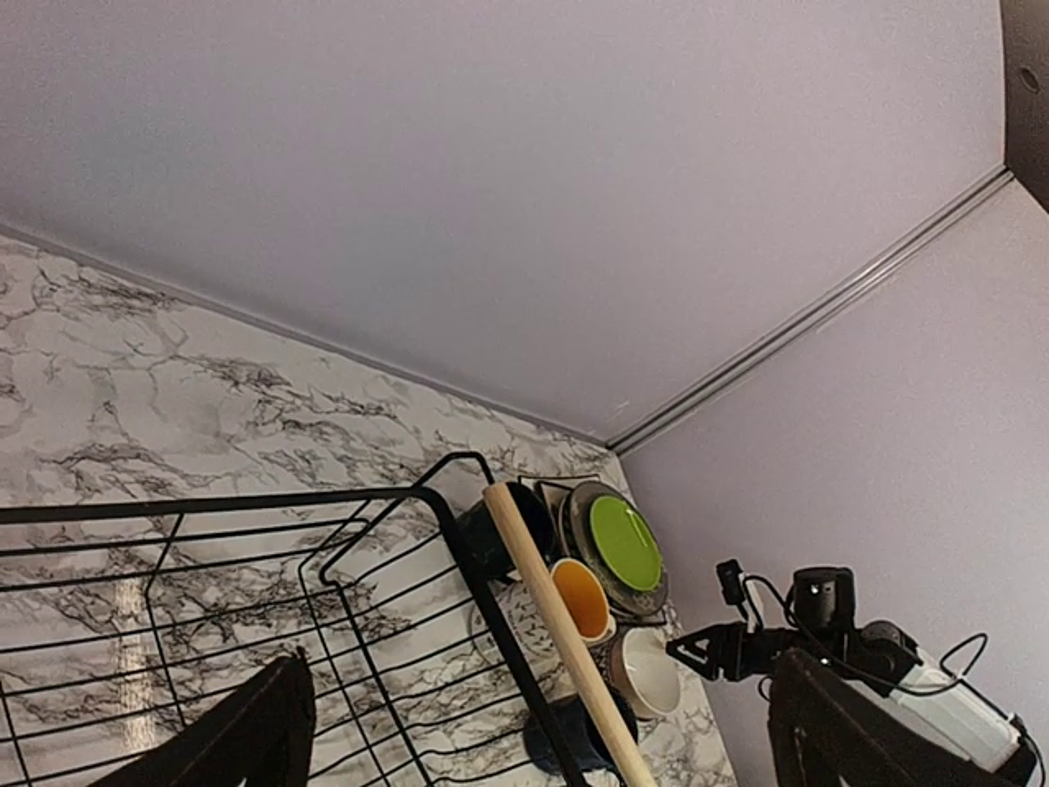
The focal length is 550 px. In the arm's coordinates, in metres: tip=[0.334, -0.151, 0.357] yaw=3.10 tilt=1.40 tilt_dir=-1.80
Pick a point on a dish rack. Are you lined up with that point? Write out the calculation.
Dish rack: at (143, 607)
Where the gripper would land if lowered straight down: (158, 775)
Offset right in the image ~ -0.049 m
Offset up in the image ~ 0.110 m
Image right, in the arm's axes = (cos(yaw), sin(yaw)) = (cos(3.10), sin(3.10)) = (-0.999, 0.042)
Image up, in the arm's axes = (-sin(yaw), cos(yaw)) = (-0.042, -0.999)
Move = offset right * image right + offset up * image up = -0.049 * (-0.999, 0.042) + 0.110 * (-0.042, -0.999) = (0.044, -0.112) m
Goal = tip + move = (0.334, -0.151) + (0.044, -0.112) = (0.378, -0.263) m
Length of the move = sqrt(0.044**2 + (-0.112)**2) = 0.120 m
Lined up (within 0.02 m)? 0.120 >= 0.02, so no
